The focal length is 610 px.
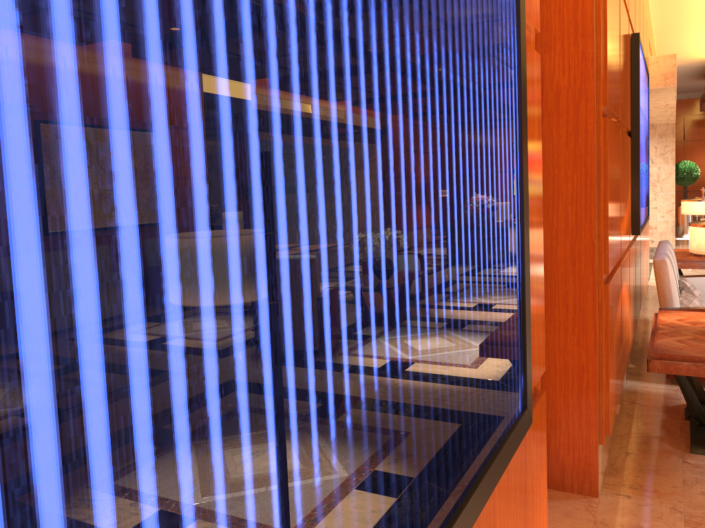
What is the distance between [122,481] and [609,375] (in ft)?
10.1

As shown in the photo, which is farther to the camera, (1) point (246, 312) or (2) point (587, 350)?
(2) point (587, 350)

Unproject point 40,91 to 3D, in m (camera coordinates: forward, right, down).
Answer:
(0.24, -0.12, -0.06)

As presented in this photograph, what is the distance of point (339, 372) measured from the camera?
1.50 feet

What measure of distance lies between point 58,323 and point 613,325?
330cm

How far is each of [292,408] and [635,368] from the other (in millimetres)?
5217

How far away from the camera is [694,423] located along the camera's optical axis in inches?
141

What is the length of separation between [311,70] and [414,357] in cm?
30

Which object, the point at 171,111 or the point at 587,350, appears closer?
the point at 171,111

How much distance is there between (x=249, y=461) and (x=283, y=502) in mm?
52

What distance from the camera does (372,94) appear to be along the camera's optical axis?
19.9 inches

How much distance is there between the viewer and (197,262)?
0.32 metres

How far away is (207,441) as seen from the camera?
328mm

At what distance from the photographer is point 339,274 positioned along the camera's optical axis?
0.46 m

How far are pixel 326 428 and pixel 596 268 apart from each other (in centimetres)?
272

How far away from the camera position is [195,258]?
0.32 metres

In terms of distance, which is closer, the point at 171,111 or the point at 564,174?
the point at 171,111

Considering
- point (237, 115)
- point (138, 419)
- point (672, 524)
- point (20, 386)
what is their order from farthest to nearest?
point (672, 524)
point (237, 115)
point (138, 419)
point (20, 386)

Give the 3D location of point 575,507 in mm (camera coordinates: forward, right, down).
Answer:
(2893, 1060, 1273)

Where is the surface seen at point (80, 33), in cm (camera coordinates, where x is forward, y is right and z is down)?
(26, -11, -9)

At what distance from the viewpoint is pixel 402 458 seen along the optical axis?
0.56 metres

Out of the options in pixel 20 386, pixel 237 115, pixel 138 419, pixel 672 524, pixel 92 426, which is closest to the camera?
pixel 20 386

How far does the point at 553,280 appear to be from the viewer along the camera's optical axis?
298cm
